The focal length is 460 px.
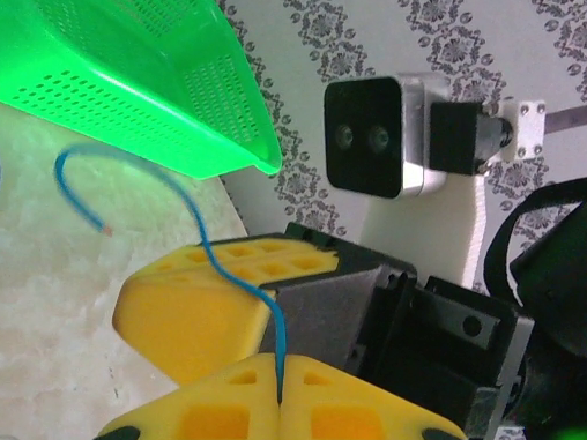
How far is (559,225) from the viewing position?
0.189m

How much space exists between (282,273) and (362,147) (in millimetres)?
59

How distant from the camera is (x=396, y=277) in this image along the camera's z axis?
0.468 feet

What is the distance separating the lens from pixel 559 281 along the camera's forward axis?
17.8cm

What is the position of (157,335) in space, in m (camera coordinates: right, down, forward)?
(-0.034, 0.029, 0.113)

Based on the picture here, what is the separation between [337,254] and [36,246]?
0.766 feet

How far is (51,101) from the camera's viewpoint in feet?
1.027

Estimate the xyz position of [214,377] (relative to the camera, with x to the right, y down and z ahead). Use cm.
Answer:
(-1.4, 2.8, 8.1)

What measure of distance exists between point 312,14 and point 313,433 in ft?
2.099

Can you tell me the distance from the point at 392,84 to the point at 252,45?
0.556 meters

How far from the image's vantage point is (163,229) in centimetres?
43.4

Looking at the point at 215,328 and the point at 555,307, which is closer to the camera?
the point at 215,328

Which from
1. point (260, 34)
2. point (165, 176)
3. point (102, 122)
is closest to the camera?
point (102, 122)

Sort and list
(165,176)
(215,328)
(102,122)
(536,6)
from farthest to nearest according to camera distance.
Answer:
1. (536,6)
2. (165,176)
3. (102,122)
4. (215,328)

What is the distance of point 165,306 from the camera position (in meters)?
0.112

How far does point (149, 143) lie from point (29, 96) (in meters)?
0.117

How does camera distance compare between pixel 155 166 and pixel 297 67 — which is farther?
pixel 297 67

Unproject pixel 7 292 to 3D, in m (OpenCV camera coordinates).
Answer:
(-0.168, 0.043, 0.260)

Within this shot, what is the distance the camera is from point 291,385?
0.078 m

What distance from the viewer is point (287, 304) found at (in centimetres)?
11.4

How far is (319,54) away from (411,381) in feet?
1.852

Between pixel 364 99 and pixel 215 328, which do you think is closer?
pixel 215 328

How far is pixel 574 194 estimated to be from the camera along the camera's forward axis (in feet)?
0.648
